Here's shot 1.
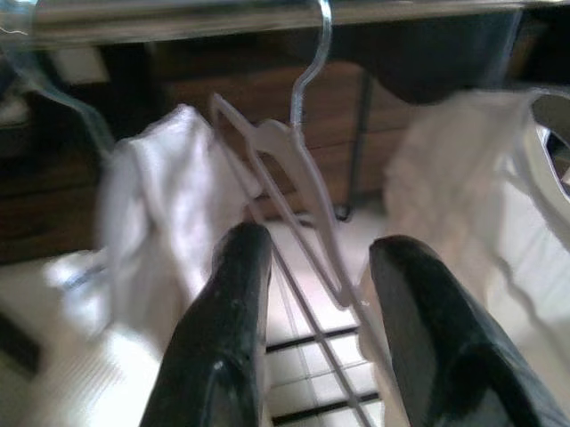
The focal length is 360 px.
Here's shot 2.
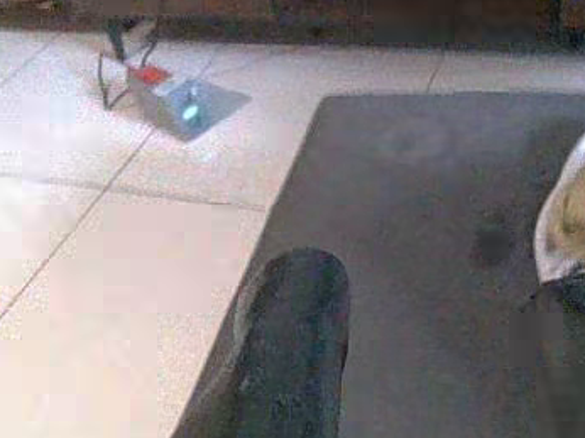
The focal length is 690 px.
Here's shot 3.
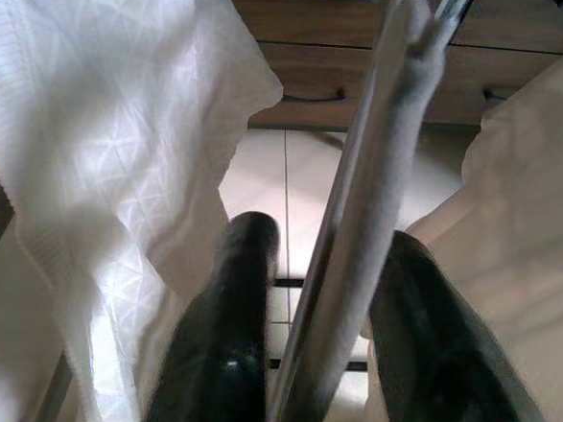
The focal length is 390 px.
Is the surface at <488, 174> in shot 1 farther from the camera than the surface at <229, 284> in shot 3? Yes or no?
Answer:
yes
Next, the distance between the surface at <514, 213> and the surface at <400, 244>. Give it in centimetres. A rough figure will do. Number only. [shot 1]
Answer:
24
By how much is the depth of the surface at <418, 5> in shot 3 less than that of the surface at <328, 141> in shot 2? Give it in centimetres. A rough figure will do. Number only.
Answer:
72
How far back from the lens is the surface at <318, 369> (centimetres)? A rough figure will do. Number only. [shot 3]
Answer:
7
